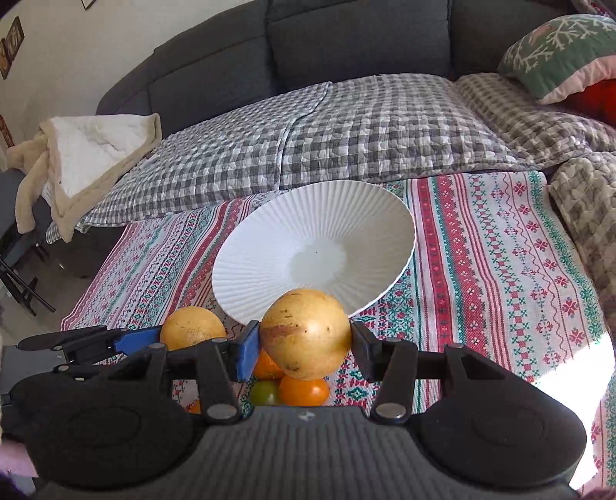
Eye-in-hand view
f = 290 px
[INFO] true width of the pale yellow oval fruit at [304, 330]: 4.2 cm
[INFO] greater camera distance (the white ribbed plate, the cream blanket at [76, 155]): the cream blanket
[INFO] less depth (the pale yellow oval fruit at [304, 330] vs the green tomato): the pale yellow oval fruit
